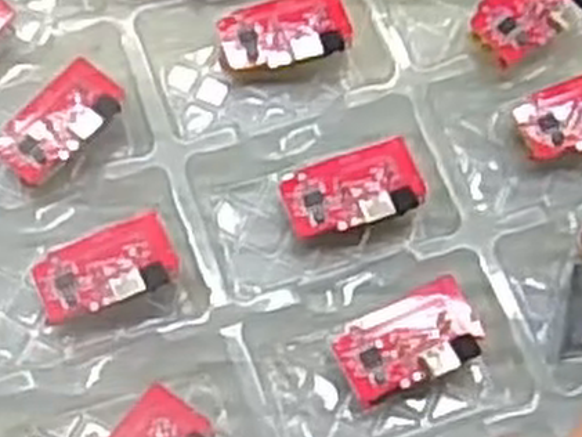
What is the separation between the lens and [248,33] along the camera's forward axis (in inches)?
11.99

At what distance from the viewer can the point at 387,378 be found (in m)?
0.273

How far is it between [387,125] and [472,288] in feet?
0.177

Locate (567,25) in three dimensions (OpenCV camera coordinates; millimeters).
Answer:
(75, -52, 309)

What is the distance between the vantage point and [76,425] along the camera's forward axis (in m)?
0.272

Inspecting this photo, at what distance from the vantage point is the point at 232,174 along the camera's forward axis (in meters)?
0.300

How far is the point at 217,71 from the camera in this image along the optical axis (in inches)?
12.19

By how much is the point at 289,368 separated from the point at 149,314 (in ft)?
0.127

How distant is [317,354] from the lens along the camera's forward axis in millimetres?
285

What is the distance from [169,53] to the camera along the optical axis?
311 millimetres

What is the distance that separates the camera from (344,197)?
288mm

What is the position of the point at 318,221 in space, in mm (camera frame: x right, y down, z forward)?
(7, 1, 286)

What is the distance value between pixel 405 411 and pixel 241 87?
0.327 feet

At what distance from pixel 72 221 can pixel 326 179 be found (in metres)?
0.068

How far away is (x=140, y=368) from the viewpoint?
0.271 meters

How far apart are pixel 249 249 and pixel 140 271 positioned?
3.2 centimetres

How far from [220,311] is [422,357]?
51 mm

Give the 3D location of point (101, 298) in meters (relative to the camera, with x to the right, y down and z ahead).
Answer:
(-0.047, 0.020, 0.274)
